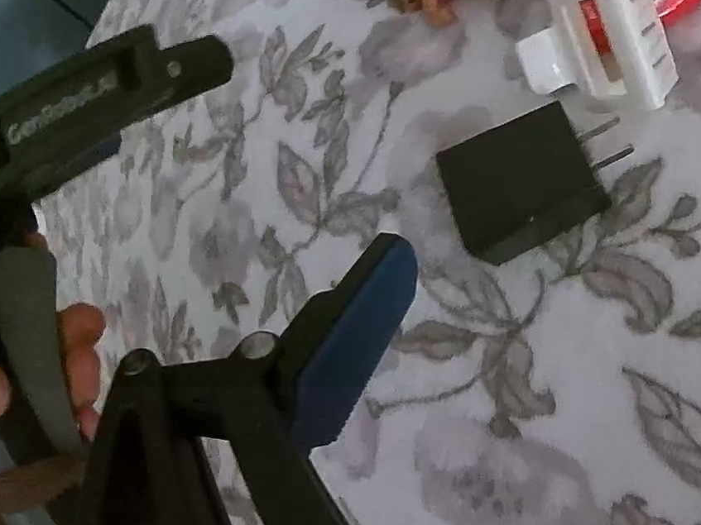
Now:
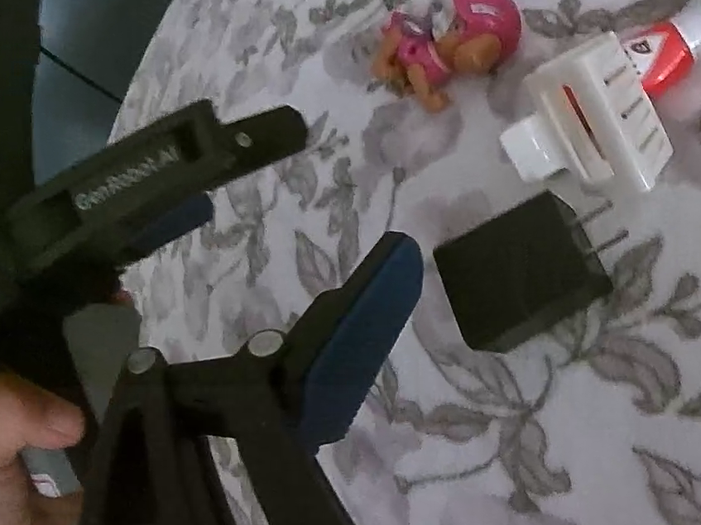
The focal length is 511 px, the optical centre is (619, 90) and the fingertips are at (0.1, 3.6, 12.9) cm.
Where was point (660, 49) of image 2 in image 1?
out of view
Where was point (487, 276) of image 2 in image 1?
[483, 187]
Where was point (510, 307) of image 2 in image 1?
[505, 219]
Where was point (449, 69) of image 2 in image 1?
out of view
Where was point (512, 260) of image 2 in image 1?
[510, 172]
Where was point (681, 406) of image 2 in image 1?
[673, 326]
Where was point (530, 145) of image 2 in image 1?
[545, 55]
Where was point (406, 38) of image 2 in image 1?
out of view
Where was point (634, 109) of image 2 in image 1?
[650, 30]
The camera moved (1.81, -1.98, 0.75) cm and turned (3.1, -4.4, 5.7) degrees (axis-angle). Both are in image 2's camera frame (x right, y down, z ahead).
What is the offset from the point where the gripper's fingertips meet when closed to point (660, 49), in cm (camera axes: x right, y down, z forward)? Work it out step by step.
In image 1: out of view, so can't triangulate
Depth ≈ 19.3 cm
Right of the camera = (x - centre x) × depth / focal length = (660 - 619) × 19.3 / 511 = 1.5 cm
Down from the camera = (y - centre y) × depth / focal length = (49 - 90) × 19.3 / 511 = -1.5 cm
Offset = (right, down, depth) - fingertips = (1.5, -1.5, 19.3) - (0.1, 3.6, 12.9) = (1.4, -5.1, 6.4) cm
Is that point where the fingertips would close? no
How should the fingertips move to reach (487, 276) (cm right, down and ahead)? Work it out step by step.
In image 1: (483, 187)
Lens distortion: too large to triangulate
Depth ≈ 16.3 cm
Right of the camera ≈ -4.5 cm
Down from the camera ≈ 6.4 cm
Offset = (right, down, depth) - fingertips = (-4.5, 6.4, 16.3) - (0.1, 3.6, 12.9) = (-4.6, 2.8, 3.4) cm
Is that point where the fingertips would close? no
